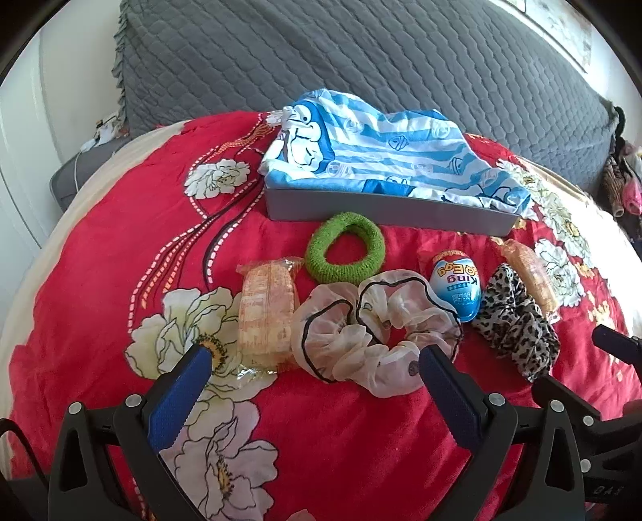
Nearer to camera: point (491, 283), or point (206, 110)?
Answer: point (491, 283)
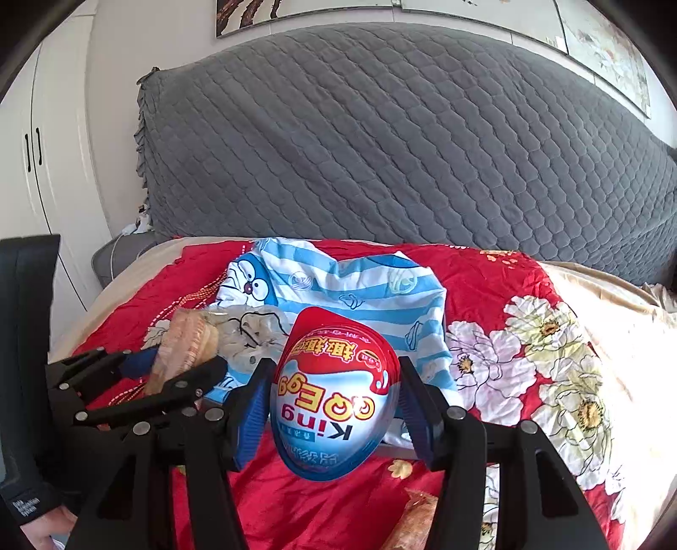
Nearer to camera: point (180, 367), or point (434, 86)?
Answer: point (180, 367)
